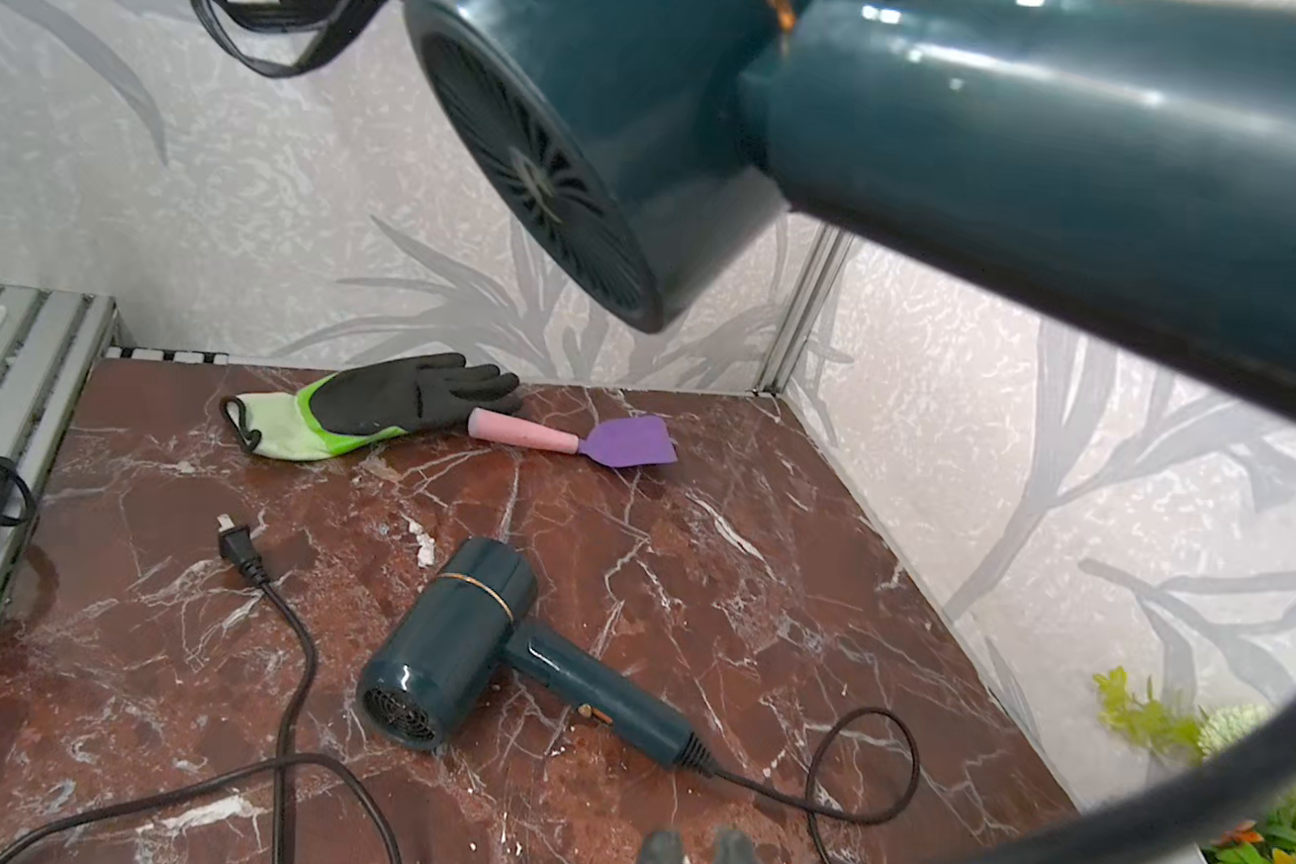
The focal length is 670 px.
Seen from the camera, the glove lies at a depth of 58 cm.
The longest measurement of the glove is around 24 cm.
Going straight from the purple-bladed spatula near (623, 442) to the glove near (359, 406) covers 24 cm.
